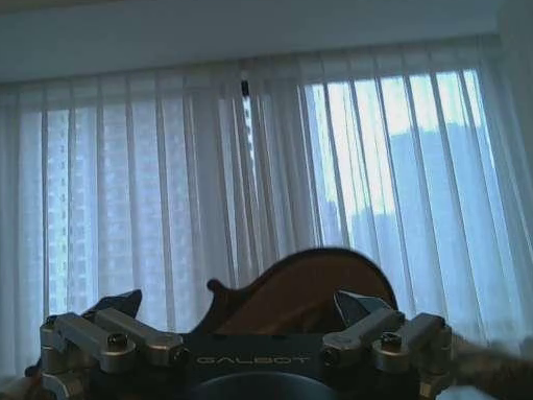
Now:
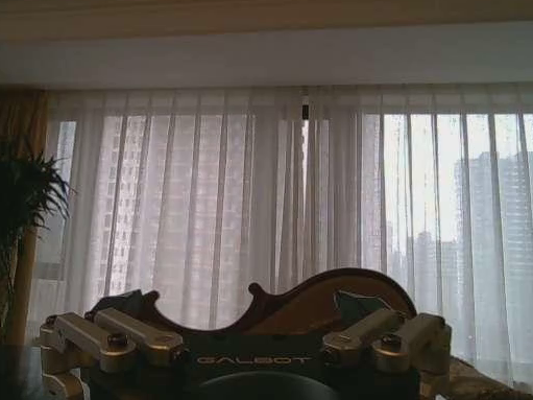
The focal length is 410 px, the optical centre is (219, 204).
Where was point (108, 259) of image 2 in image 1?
[44, 275]
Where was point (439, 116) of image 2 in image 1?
[383, 80]
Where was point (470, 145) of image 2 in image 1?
[417, 108]
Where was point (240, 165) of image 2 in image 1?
[181, 153]
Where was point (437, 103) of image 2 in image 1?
[379, 67]
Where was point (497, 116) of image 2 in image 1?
[438, 75]
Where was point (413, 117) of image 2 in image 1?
[357, 83]
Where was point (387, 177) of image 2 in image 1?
[338, 148]
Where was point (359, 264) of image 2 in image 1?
[321, 243]
